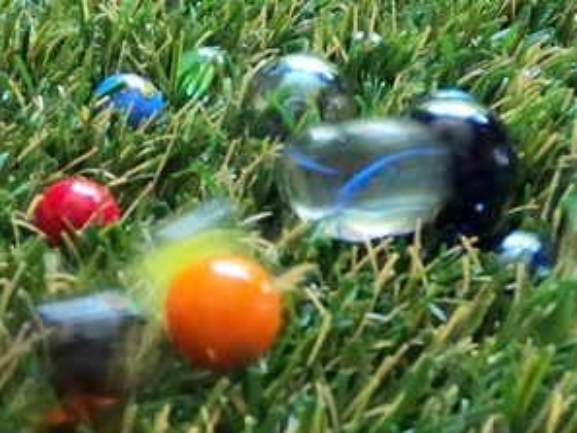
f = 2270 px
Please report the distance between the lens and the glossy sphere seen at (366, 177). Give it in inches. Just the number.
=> 14.4
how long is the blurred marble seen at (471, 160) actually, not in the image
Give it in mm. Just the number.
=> 25
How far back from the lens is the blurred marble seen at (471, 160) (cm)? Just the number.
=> 37.4
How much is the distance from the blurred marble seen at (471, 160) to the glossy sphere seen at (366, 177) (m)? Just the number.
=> 0.020
